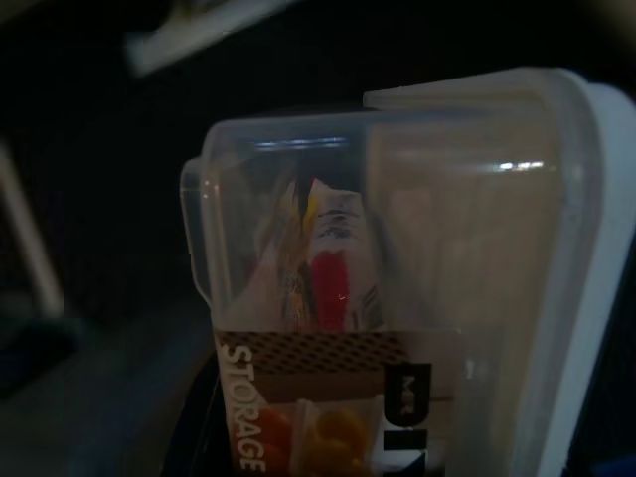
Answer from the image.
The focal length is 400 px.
Depth to the spot at 320,393, please.
=> About 7.9cm
Check the photo: how much farther is the spot at 21,179 than the spot at 253,458?
=> About 65.8cm
Quick sanity check: the spot at 305,379 more than 11cm out from the camera? Yes or no?
=> No
Check if the spot at 363,397 is closer to camera than the spot at 49,273. Yes or no?
=> Yes
i need the depth for the spot at 258,373
=> About 7.6cm
